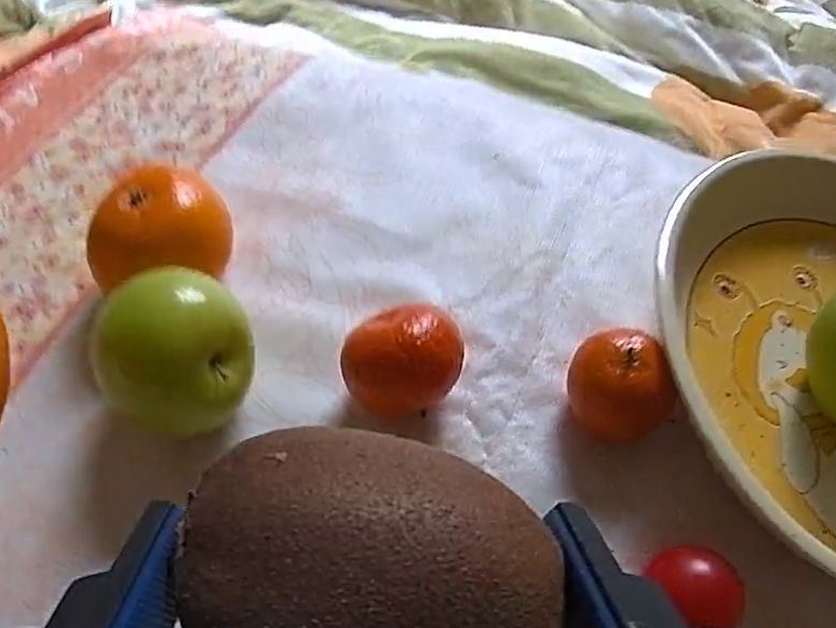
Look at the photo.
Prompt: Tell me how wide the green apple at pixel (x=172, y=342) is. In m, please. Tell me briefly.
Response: Close to 0.054 meters.

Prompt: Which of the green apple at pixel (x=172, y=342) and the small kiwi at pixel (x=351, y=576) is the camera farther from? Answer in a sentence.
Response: My answer is the green apple.

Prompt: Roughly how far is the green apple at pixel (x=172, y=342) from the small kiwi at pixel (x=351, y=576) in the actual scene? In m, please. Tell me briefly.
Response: 0.124 meters or so.

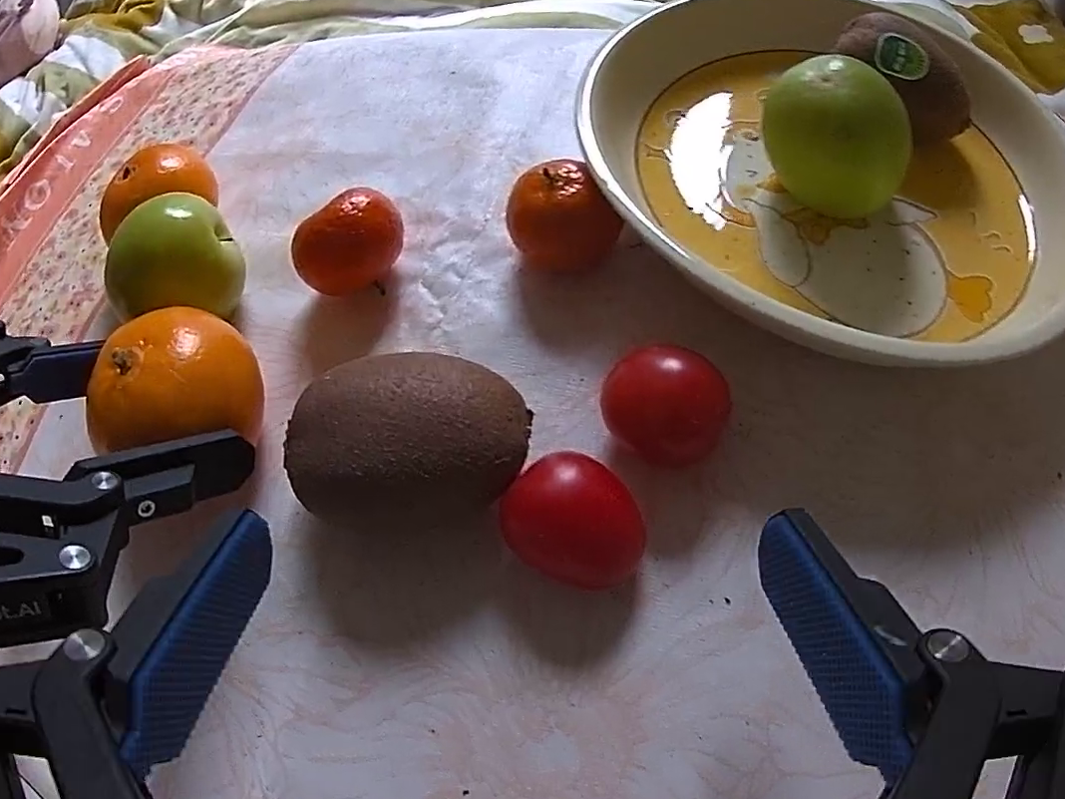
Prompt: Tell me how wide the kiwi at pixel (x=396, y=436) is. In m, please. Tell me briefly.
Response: Close to 0.042 meters.

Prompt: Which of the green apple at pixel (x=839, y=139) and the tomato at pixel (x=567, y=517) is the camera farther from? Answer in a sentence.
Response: My answer is the green apple.

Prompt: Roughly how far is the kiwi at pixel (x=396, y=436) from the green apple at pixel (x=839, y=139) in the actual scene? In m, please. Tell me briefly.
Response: 0.150 meters or so.

